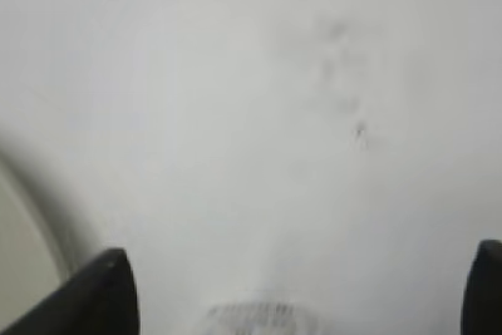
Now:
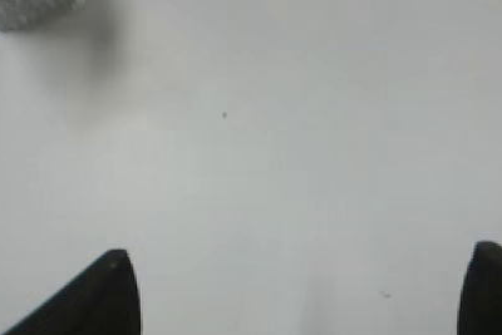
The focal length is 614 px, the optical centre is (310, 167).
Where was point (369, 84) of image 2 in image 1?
out of view
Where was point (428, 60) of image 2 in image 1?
out of view
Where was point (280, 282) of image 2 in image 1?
out of view
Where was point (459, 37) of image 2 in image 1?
out of view
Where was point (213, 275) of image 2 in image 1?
out of view
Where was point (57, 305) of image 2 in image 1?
on the gripper
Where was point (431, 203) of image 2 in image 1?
out of view
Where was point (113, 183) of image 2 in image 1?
out of view
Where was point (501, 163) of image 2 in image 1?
out of view
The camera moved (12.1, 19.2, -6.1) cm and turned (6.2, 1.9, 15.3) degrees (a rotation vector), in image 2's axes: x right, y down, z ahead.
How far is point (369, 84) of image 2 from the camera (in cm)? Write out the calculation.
Same point in image 1: out of view, so can't triangulate
Depth by eye: about 27.6 cm
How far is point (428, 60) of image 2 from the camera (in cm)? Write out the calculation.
Same point in image 1: out of view, so can't triangulate
Depth by eye: about 27.6 cm
